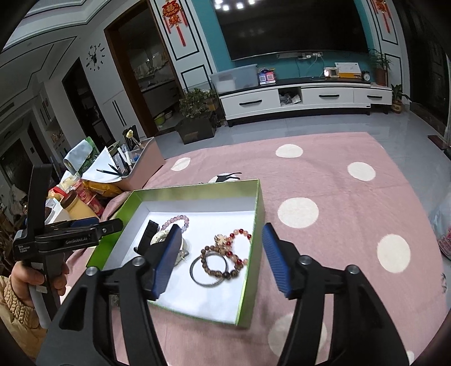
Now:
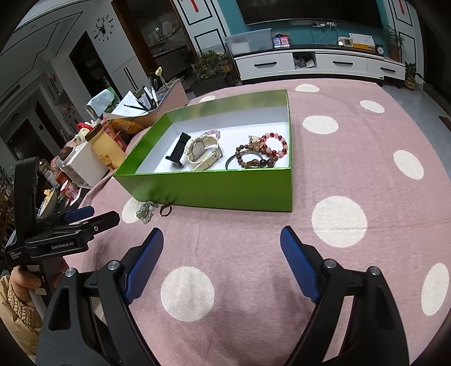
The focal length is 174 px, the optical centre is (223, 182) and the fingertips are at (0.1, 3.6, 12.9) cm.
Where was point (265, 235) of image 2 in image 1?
[223, 345]
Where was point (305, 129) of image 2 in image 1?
[280, 221]
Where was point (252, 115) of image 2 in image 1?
[222, 203]
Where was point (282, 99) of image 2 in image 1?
[252, 190]
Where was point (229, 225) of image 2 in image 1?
[191, 332]
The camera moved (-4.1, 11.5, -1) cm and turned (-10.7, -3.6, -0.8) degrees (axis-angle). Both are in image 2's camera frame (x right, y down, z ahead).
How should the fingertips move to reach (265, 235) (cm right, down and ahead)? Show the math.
In image 1: (223, 345)
Lens distortion: too large to triangulate
Depth ≈ 19.2 cm
Right of the camera ≈ 4.9 cm
Down from the camera ≈ 6.1 cm
Offset = (right, down, depth) − fingertips = (4.9, 6.1, 19.2) − (0.1, 3.6, 12.9) = (4.8, 2.5, 6.3) cm
Between the fingers? no
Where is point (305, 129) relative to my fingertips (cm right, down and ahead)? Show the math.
In image 1: (280, 221)
Lens distortion: too large to triangulate
Depth ≈ 28.9 cm
Right of the camera ≈ 15.6 cm
Down from the camera ≈ -10.1 cm
Offset = (right, down, depth) − fingertips = (15.6, -10.1, 28.9) − (0.1, 3.6, 12.9) = (15.5, -13.7, 16.0) cm
Between the fingers? no
